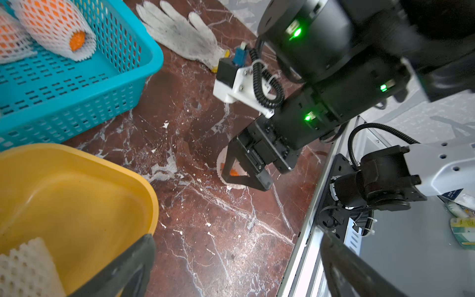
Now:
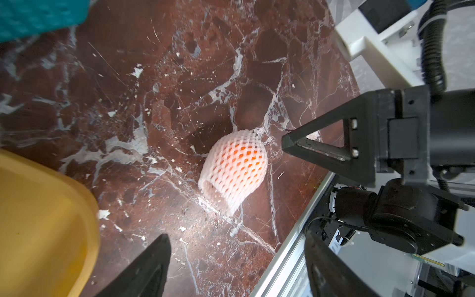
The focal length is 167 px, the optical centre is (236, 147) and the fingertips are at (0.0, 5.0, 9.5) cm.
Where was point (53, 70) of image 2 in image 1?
[121, 133]
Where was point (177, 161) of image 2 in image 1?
[197, 174]
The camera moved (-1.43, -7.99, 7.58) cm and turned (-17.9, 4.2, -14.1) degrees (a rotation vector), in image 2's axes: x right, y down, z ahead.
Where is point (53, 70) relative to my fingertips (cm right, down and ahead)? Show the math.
In image 1: (121, 133)
Lens distortion: small
Without the rotation = (121, 133) rotated by (17.9, -4.2, 14.1) degrees = (103, 39)
Parallax in x = 103 - 53 = 50 px
Pixels from centre = 103 - 236 = -133 px
Depth = (focal length · move right - pixels from centre · move ahead) / parallax = (167 · (-1.43) - (-133) · 7.58) / 50 = (-238.81 - (-1008.14)) / 50 = 769.33 / 50 = 15.4 cm
Right of the camera ≈ -17.0 cm
Down from the camera ≈ -6.8 cm
From the fingertips = (right, down, depth) - fingertips = (-17.0, -6.8, 15.4) - (0.0, 5.0, 9.5) = (-17.0, -11.8, 5.9) cm
Is that point where the fingertips would close? no
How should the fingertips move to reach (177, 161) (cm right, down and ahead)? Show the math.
In image 1: (197, 174)
Lens distortion: small
Without the rotation = (197, 174) rotated by (17.9, -4.2, 14.1) degrees = (184, 110)
Parallax in y = 110 - 161 = -51 px
Pixels from centre = 110 - 147 = -37 px
Depth = (focal length · move down - pixels from centre · move ahead) / parallax = (167 · (-7.99) - (-37) · 7.58) / (-51) = (-1334.33 - (-280.46)) / (-51) = -1053.87 / (-51) = 20.7 cm
Right of the camera ≈ -7.3 cm
Down from the camera ≈ 1.5 cm
From the fingertips = (right, down, depth) - fingertips = (-7.3, 1.5, 20.7) - (0.0, 5.0, 9.5) = (-7.3, -3.5, 11.2) cm
Is that point where the fingertips would close? no
